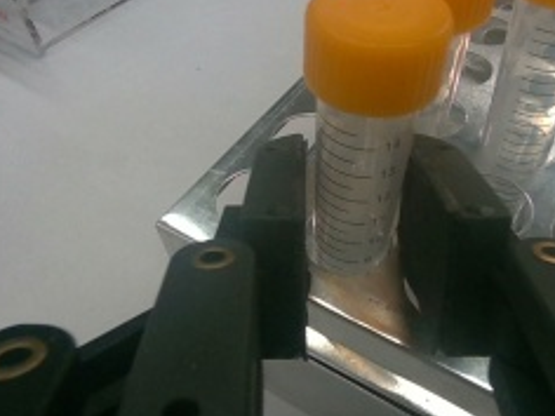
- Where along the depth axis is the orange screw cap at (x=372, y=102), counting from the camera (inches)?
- Roughly 2.5 in
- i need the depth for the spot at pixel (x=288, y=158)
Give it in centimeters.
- Roughly 9.2 cm
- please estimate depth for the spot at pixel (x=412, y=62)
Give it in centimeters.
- Roughly 5.9 cm
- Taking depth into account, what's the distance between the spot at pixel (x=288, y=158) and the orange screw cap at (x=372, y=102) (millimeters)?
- Roughly 30 mm
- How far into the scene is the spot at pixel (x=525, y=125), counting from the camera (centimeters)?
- Roughly 10.6 cm
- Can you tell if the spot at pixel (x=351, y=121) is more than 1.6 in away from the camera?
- Yes
